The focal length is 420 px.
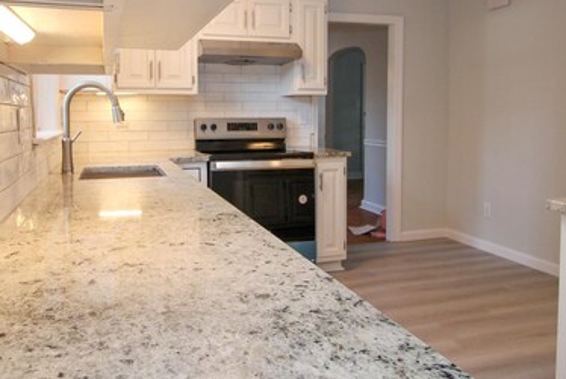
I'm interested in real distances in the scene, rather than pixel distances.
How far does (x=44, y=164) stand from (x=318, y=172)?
6.51 feet

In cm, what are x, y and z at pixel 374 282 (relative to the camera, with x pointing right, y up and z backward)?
(65, -66, -326)

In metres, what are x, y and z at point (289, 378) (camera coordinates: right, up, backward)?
(0.00, -0.18, -0.43)

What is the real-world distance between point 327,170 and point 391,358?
285 cm

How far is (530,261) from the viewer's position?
368 centimetres

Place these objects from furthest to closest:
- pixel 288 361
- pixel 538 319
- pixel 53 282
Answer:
pixel 538 319 → pixel 53 282 → pixel 288 361

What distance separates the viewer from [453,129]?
428cm

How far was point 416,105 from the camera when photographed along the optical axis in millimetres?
4166

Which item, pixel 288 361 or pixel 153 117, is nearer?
pixel 288 361

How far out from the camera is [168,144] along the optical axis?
3.33 meters

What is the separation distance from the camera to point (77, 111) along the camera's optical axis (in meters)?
3.03

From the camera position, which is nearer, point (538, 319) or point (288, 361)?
point (288, 361)

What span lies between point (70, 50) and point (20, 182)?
0.48m

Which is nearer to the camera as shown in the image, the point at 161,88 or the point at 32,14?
the point at 32,14

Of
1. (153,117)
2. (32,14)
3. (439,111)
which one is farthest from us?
(439,111)

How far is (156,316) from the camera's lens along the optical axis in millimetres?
541

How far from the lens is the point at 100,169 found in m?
2.21

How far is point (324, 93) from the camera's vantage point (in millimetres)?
3422

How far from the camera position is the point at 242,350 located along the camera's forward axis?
47cm

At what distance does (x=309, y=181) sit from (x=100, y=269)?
2.53 meters

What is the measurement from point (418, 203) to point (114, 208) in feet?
11.9

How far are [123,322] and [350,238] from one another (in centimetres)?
397

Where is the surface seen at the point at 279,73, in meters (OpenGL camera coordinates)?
(-0.04, 1.02, -3.59)
